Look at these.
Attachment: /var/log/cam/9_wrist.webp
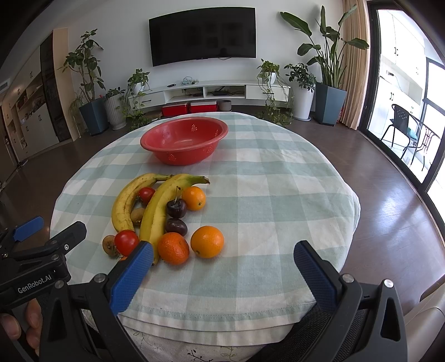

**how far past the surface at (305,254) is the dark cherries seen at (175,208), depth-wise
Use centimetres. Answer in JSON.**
{"result_cm": 13.7}

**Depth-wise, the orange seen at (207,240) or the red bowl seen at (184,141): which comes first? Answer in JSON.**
{"result": "orange"}

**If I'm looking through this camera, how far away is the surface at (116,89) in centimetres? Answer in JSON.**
{"result_cm": 174.5}

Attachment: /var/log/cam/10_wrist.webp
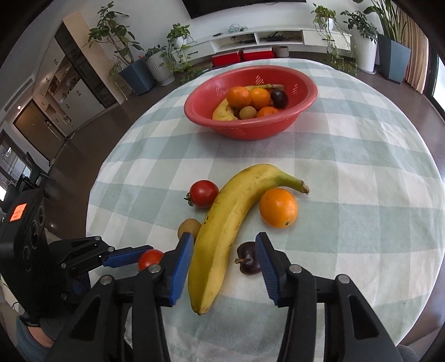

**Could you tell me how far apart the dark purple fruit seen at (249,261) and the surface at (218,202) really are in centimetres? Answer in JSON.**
{"result_cm": 6.1}

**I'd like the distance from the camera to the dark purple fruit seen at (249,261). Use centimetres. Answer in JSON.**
{"result_cm": 13.2}

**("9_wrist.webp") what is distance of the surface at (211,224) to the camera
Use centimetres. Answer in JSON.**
{"result_cm": 24.0}

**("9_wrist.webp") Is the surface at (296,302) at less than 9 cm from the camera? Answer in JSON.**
{"result": false}

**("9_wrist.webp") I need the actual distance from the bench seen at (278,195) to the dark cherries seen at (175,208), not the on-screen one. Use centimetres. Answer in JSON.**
{"result_cm": 16.6}

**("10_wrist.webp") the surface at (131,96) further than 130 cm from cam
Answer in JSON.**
{"result": true}

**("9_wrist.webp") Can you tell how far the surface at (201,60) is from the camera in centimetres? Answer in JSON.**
{"result_cm": 170.5}

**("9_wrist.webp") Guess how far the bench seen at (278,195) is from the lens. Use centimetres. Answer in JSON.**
{"result_cm": 27.6}

